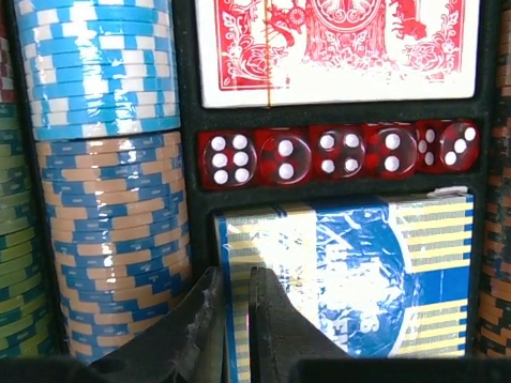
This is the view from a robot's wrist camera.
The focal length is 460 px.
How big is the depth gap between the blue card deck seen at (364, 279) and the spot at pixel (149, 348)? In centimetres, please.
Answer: 7.5
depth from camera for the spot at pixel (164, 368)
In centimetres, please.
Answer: 7.0
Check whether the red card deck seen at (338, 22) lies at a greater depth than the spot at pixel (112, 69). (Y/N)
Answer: Y.
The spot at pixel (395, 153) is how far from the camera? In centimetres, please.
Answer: 15.2
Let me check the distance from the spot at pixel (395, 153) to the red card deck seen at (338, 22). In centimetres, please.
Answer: 4.5
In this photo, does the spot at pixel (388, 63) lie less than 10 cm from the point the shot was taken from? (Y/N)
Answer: N.
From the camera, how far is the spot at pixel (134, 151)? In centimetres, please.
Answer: 11.9
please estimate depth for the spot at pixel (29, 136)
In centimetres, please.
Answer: 13.2
